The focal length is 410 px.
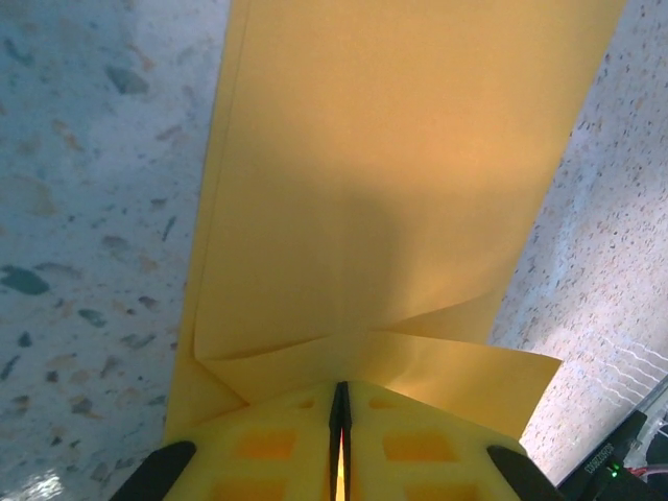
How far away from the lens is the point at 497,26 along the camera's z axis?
3.04 inches

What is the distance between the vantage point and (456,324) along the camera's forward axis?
11.3cm

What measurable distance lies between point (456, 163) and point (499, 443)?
0.054 meters

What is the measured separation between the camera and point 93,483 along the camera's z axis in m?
0.065

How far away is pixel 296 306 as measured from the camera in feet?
0.247

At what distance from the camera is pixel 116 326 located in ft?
0.186

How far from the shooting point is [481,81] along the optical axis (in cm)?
8.1

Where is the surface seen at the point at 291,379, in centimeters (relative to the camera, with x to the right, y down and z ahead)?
(-0.8, 2.6, 8.1)

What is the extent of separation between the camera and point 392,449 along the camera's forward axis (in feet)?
0.208

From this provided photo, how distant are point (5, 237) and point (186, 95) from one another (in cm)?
2.6

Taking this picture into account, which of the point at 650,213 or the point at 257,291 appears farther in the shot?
the point at 650,213

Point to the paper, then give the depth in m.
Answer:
[396,156], 0.075 m

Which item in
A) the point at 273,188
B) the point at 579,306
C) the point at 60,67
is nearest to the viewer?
the point at 60,67

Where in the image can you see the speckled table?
[95,210]

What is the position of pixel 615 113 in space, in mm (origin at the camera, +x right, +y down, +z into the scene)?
(85, -41, 121)

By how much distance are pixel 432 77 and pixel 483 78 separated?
0.049 ft

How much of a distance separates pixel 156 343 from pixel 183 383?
10 mm

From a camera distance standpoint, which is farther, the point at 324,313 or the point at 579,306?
the point at 579,306

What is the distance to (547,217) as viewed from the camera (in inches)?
4.78
